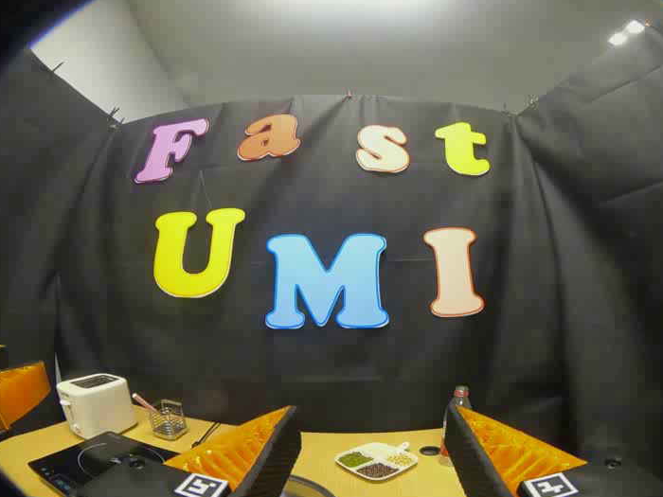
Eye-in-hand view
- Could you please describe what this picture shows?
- Two orange gripper fingers reach over a table holding a white toaster, a black cooktop, a divided dish of small foods and a bottle, in front of a black curtain with colourful letters reading "Fast UMI".
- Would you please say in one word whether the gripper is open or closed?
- Open
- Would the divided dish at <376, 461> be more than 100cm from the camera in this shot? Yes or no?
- No
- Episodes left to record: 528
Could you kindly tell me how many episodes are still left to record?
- 528 episodes
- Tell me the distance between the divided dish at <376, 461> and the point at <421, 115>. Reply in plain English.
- The segment joining the divided dish at <376, 461> and the point at <421, 115> has a length of 127.5cm.
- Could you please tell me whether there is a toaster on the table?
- Yes, there is.
